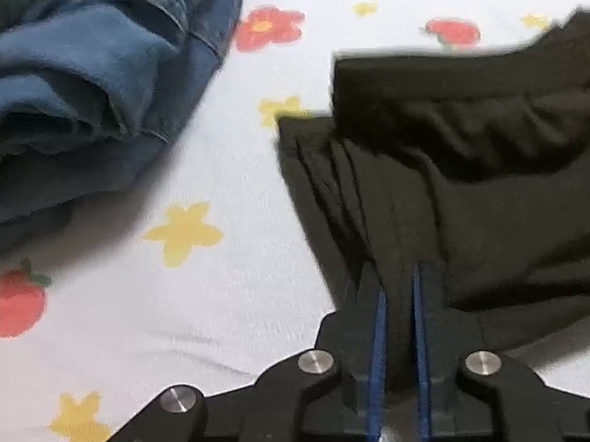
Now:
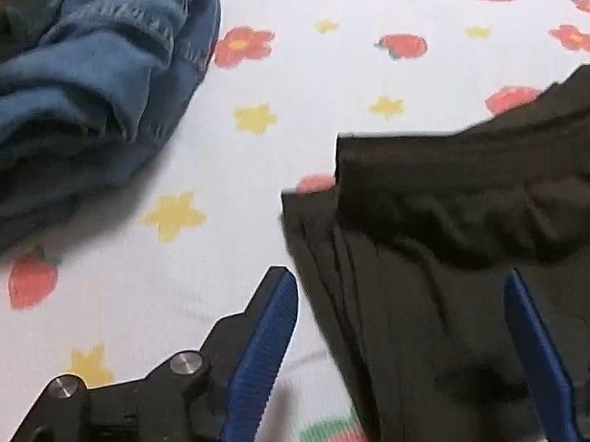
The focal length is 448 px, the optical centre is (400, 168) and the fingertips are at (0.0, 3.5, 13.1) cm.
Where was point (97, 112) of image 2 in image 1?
[89, 102]
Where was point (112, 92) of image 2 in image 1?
[107, 77]
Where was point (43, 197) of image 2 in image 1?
[30, 204]
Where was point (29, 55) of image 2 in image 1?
[11, 35]
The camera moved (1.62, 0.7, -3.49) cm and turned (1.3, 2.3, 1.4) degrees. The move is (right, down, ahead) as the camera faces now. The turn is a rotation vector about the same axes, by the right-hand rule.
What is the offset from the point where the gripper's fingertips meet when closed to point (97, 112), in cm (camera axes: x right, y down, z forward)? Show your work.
Same point in image 1: (89, 102)
Lens distortion: too large to triangulate
Estimated depth: about 15.2 cm
Right of the camera: about -12.4 cm
Down from the camera: about -2.3 cm
From the fingertips = (right, down, depth) - fingertips = (-12.4, -2.3, 15.2) - (0.0, 3.5, 13.1) = (-12.4, -5.8, 2.1) cm
Would the fingertips close on that exact spot? no
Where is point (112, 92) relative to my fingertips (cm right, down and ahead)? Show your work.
Same point in image 1: (107, 77)
Lens distortion: too large to triangulate
Estimated depth: about 15.0 cm
Right of the camera: about -11.5 cm
Down from the camera: about -3.1 cm
From the fingertips = (right, down, depth) - fingertips = (-11.5, -3.1, 15.0) - (0.0, 3.5, 13.1) = (-11.5, -6.6, 1.9) cm
Would the fingertips close on that exact spot? no
